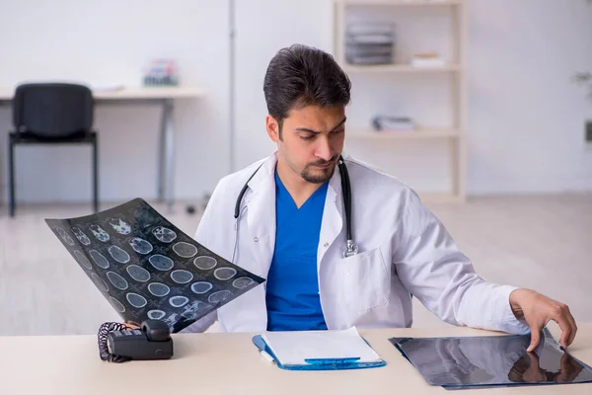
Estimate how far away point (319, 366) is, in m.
2.18
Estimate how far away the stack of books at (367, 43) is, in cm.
821.1
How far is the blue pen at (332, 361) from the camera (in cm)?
218.7
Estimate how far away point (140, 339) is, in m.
2.21
